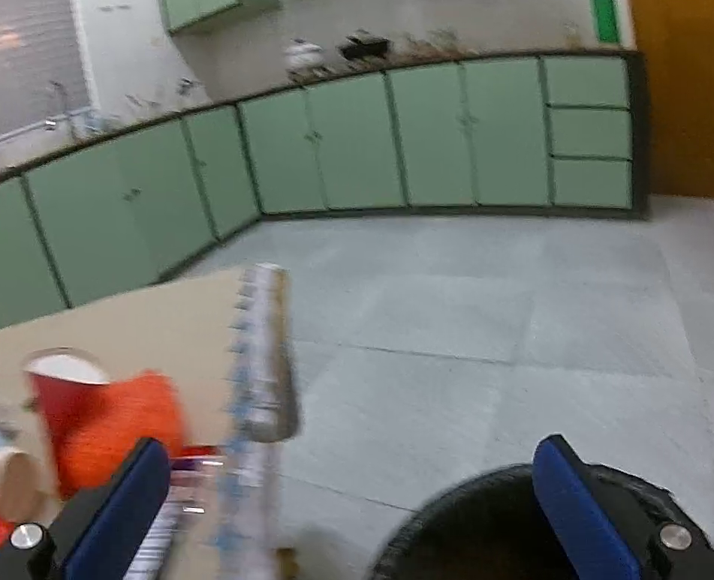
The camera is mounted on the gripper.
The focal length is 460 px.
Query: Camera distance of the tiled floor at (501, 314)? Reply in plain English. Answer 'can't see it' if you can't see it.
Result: Close to 1.31 metres.
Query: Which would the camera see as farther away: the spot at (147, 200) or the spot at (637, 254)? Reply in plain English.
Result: Probably the spot at (147, 200).
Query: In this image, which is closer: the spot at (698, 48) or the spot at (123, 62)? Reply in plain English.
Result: Going with the spot at (698, 48).
